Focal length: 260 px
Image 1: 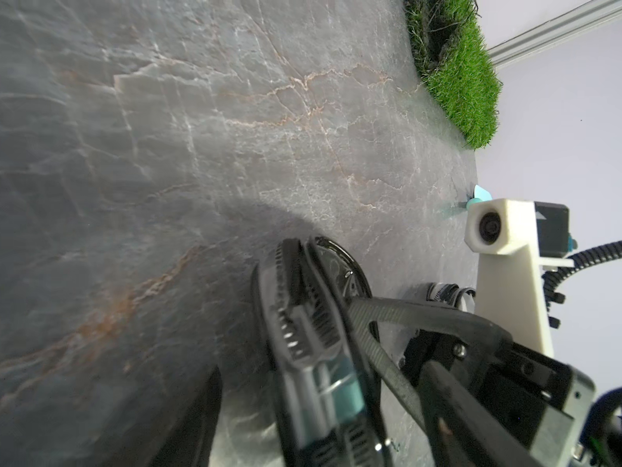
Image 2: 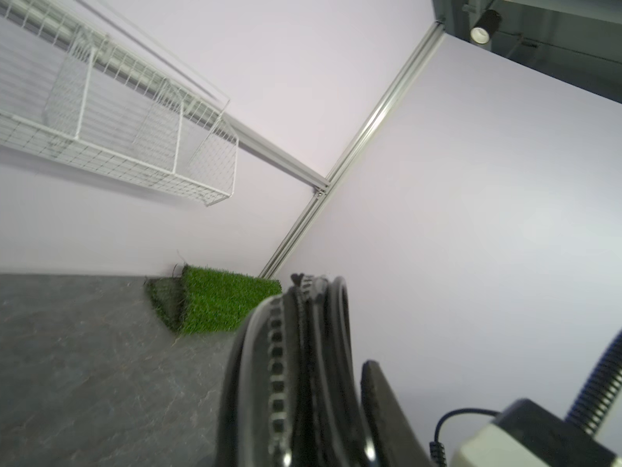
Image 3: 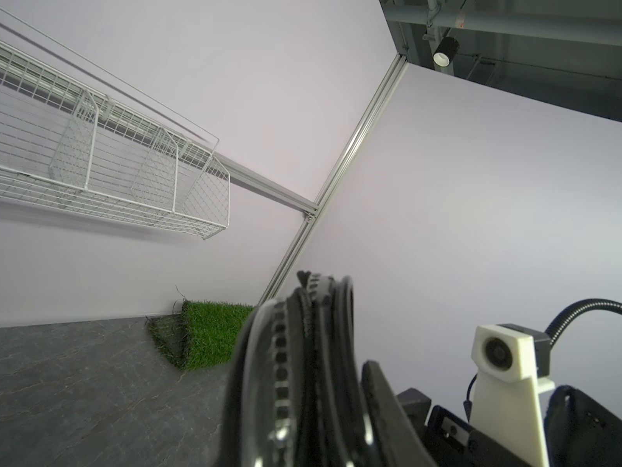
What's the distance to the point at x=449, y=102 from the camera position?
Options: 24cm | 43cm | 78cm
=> 78cm
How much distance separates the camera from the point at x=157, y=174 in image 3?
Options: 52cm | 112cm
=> 52cm
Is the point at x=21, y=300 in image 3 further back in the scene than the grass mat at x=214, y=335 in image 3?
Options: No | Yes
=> No
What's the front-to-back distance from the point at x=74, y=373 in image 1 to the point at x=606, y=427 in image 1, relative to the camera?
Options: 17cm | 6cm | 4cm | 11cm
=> 4cm
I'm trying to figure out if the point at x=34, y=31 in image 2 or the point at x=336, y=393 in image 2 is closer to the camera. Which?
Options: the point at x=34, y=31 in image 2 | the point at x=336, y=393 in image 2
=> the point at x=336, y=393 in image 2
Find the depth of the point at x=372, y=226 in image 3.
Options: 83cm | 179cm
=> 83cm
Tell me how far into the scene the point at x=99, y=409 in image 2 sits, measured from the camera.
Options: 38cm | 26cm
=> 38cm
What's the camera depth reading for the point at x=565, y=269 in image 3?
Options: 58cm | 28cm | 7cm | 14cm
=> 58cm
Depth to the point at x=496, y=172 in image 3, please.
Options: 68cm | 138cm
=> 68cm
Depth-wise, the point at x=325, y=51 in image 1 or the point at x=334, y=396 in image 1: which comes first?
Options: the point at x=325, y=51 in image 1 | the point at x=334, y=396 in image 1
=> the point at x=334, y=396 in image 1
